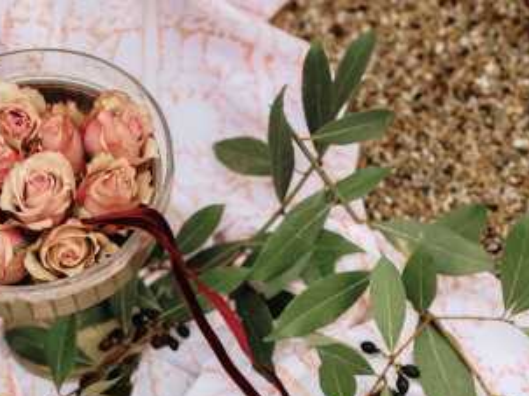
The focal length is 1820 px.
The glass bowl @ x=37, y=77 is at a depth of 134cm.
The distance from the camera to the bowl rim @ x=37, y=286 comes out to 126cm.
